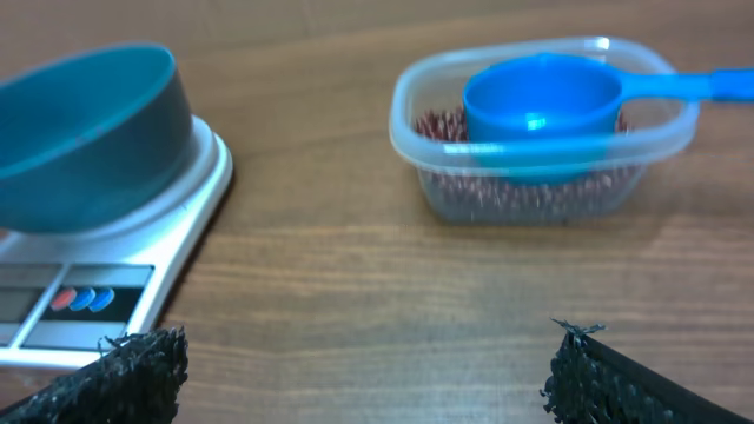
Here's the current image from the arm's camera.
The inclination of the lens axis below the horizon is 45 degrees.
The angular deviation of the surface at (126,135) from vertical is 12 degrees.
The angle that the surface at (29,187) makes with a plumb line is 13 degrees.
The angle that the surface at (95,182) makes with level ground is 75 degrees.
